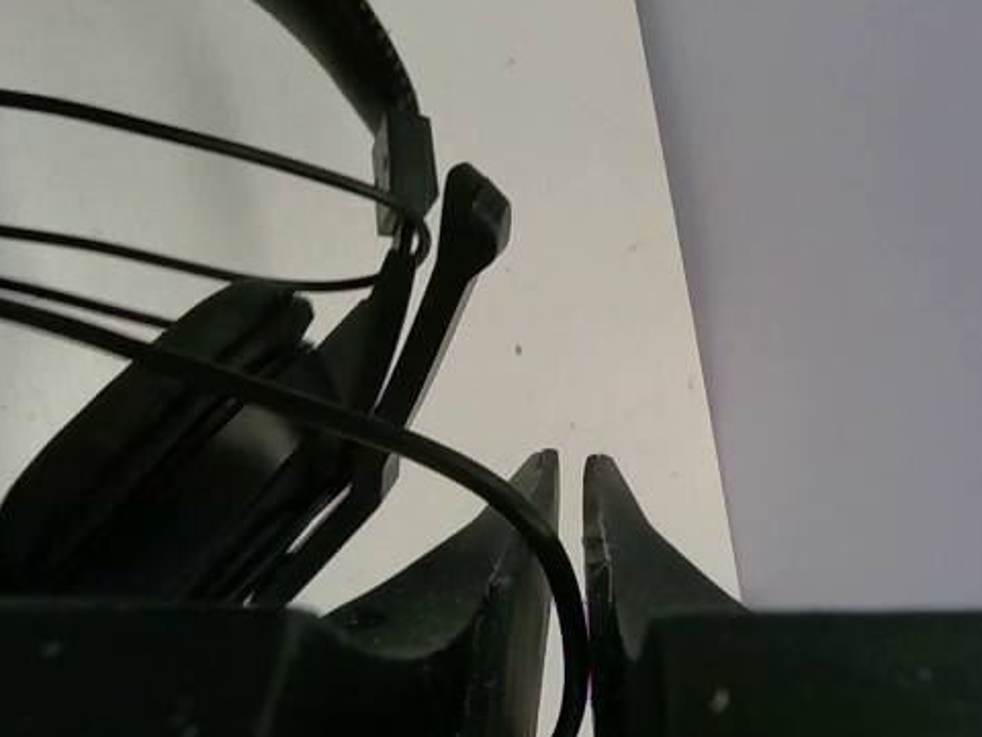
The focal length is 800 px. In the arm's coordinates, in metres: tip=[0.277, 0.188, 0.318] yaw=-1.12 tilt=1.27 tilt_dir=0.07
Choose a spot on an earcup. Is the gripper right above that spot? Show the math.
Earcup: pixel (142, 422)
Going straight down, the gripper lands at: (391, 486)
Gap right in the picture ≈ -0.051 m
Gap up in the picture ≈ 0.009 m
Picture right, in the arm's axes = (cos(yaw), sin(yaw)) = (cos(-1.12), sin(-1.12)) = (0.436, -0.900)
Picture up, in the arm's axes = (-sin(yaw), cos(yaw)) = (0.900, 0.436)
Move = gap right × picture right + gap up × picture up = -0.051 × (0.436, -0.900) + 0.009 × (0.900, 0.436) = (-0.014, 0.050) m
Goal = tip + move = (0.277, 0.188) + (-0.014, 0.050) = (0.263, 0.238) m
Length of the move = √((-0.014)² + 0.050²) = 0.052 m
Lined up (within 0.02 m)? 0.052 ≥ 0.02, so no
